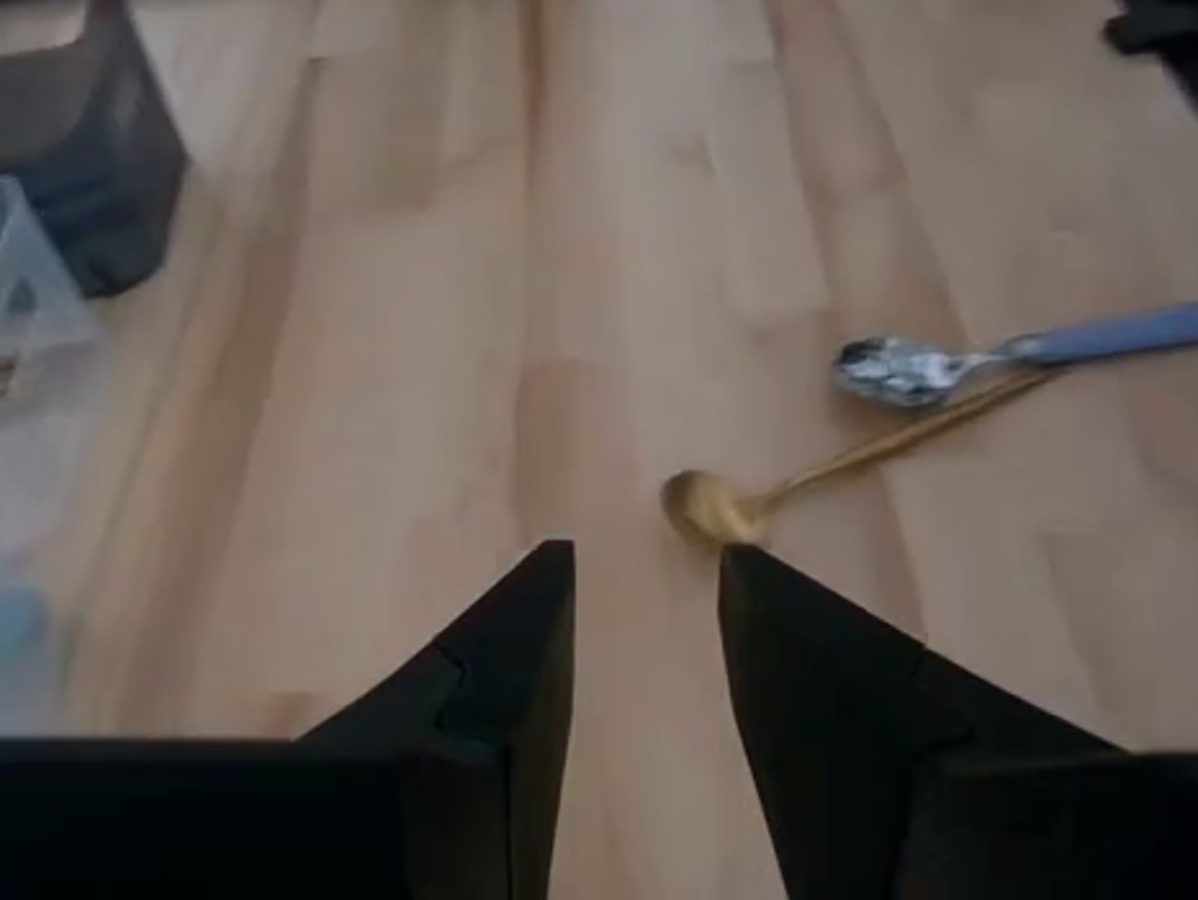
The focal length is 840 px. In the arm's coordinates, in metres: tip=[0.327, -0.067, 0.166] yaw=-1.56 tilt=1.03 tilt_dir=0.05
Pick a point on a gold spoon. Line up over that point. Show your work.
Gold spoon: pixel (718, 515)
Going straight down, the gripper lands at: (665, 874)
Offset right in the image: about 0.026 m
Offset up in the image: about 0.112 m
Image right, in the arm's axes = (cos(yaw), sin(yaw)) = (cos(-1.56), sin(-1.56)) = (0.011, -1.000)
Image up, in the arm's axes = (-sin(yaw), cos(yaw)) = (1.000, 0.011)
Move = offset right * image right + offset up * image up = 0.026 * (0.011, -1.000) + 0.112 * (1.000, 0.011) = (0.112, -0.025) m
New position = tip + move = (0.327, -0.067) + (0.112, -0.025) = (0.439, -0.092) m
Distance to move = sqrt(0.112^2 + (-0.025)^2) = 0.115 m
Already lined up (within 0.02 m)? 0.115 >= 0.02, so no
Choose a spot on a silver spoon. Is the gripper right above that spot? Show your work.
Silver spoon: pixel (895, 371)
Going straight down, the gripper lands at: (665, 874)
Offset right in the image: about 0.099 m
Offset up in the image: about 0.169 m
Image right, in the arm's axes = (cos(yaw), sin(yaw)) = (cos(-1.56), sin(-1.56)) = (0.011, -1.000)
Image up, in the arm's axes = (-sin(yaw), cos(yaw)) = (1.000, 0.011)
Move = offset right * image right + offset up * image up = 0.099 * (0.011, -1.000) + 0.169 * (1.000, 0.011) = (0.170, -0.097) m
New position = tip + move = (0.327, -0.067) + (0.170, -0.097) = (0.497, -0.164) m
Distance to move = sqrt(0.170^2 + (-0.097)^2) = 0.196 m
Lined up (within 0.02 m)? 0.196 >= 0.02, so no
